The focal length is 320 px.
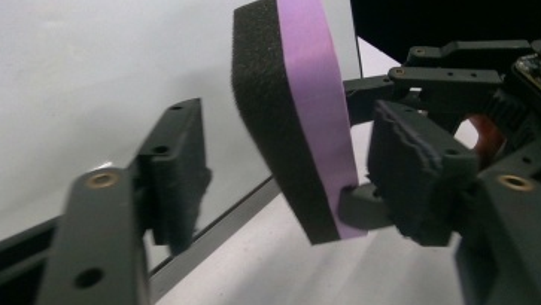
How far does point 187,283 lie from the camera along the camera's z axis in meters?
0.194

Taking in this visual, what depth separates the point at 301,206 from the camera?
0.119 m

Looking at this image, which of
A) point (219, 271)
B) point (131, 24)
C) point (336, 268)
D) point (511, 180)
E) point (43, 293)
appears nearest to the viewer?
point (43, 293)

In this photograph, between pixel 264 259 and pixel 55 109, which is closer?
pixel 55 109

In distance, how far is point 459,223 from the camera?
0.079 metres

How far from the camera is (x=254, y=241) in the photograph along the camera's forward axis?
22.6cm

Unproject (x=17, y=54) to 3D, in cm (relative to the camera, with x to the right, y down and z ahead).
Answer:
(-9.5, -3.7, 12.0)

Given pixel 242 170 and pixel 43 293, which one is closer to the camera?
pixel 43 293

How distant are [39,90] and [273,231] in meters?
0.166

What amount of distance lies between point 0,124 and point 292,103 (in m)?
0.110

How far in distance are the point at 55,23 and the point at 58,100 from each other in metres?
0.031

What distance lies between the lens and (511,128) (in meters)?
0.146

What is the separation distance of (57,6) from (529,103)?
0.659 ft

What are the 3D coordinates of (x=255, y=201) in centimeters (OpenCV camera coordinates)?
(-1.1, 3.8, 24.7)

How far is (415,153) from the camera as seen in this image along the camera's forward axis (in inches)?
3.26

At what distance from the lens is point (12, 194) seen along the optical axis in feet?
0.399

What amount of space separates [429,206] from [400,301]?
7.32 inches

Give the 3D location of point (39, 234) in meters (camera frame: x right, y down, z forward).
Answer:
(-0.047, 0.017, 0.065)

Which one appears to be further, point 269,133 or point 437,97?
point 437,97

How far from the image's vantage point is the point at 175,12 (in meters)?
0.168

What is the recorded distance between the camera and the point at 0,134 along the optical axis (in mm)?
118

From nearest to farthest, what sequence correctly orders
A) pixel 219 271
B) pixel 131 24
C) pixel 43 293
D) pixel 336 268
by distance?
pixel 43 293 < pixel 131 24 < pixel 219 271 < pixel 336 268

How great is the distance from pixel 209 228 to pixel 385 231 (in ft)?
0.504
